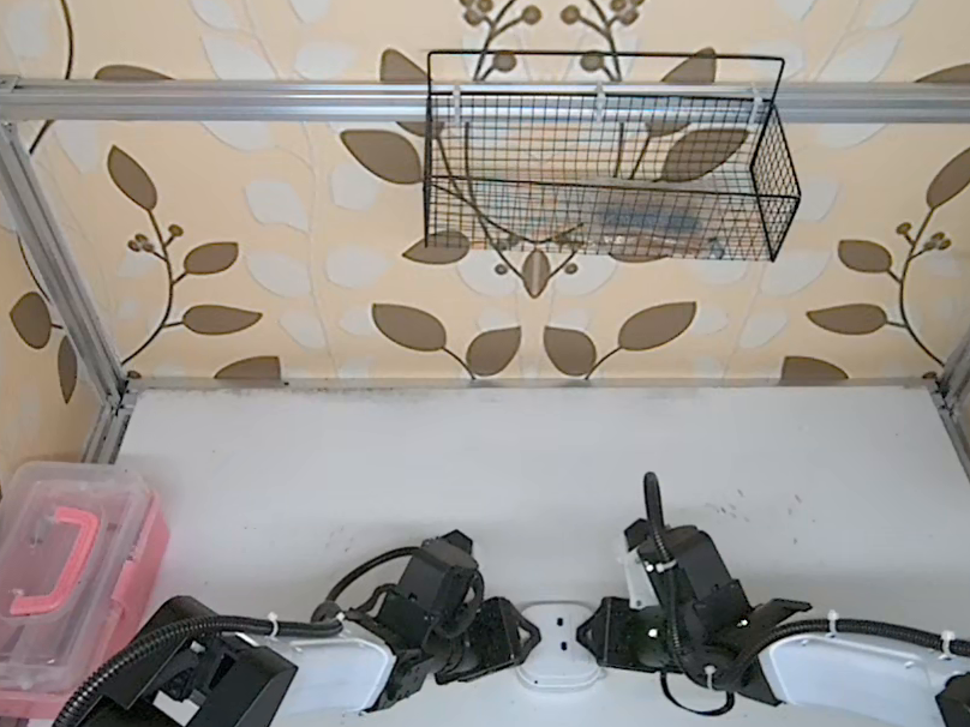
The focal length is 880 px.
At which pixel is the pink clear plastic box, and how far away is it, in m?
(71, 557), 0.912 m
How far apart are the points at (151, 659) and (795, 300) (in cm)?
93.5
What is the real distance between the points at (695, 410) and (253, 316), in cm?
61.3
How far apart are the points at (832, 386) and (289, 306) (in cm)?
75.7
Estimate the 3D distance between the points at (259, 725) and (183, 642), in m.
0.07
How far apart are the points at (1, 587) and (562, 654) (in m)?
0.58
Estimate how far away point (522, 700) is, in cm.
93.8
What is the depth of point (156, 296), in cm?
115.6
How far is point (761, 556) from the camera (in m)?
1.07
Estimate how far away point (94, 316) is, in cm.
118.2
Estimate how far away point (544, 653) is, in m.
0.92
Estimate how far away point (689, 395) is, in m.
1.23
